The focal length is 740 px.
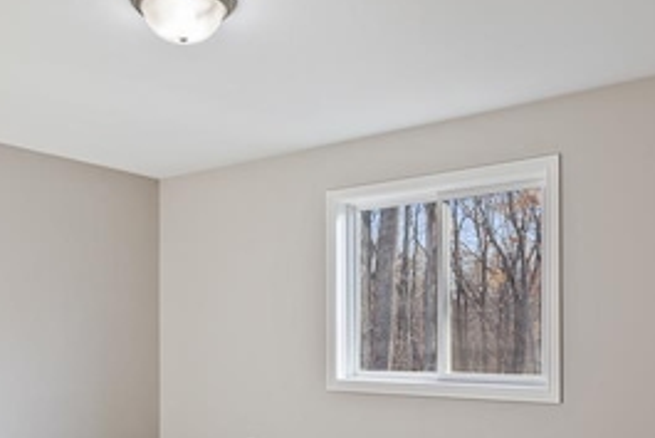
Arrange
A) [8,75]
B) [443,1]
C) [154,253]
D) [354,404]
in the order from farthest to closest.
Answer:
[154,253], [354,404], [8,75], [443,1]

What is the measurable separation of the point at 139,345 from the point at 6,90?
7.71 feet

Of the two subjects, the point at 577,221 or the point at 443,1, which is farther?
the point at 577,221

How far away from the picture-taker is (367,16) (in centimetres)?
309

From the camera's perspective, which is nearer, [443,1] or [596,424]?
[443,1]

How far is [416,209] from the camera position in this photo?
4.73m

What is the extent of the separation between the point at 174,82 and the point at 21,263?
6.20ft

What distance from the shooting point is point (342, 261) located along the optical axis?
4856mm

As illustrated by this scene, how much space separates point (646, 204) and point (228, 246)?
9.09 ft

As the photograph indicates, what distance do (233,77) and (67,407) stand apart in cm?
268

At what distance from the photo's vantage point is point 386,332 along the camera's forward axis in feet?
15.5

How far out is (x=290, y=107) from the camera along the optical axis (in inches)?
164

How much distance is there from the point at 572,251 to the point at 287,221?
1915mm

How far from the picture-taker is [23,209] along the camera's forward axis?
4.83 m

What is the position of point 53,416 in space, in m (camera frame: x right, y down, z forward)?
(-1.90, 1.36, 4.80)

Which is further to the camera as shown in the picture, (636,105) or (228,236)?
(228,236)

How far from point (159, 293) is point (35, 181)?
1.30 metres

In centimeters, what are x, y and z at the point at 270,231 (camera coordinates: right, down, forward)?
(-41, 10, 514)

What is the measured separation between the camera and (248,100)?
159 inches

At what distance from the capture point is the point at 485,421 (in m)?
4.06

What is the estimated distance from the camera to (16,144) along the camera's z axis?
4817 millimetres

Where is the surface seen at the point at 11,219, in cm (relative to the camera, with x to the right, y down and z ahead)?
(-209, 1, 475)

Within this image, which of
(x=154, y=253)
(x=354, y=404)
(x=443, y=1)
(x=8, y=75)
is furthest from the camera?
(x=154, y=253)
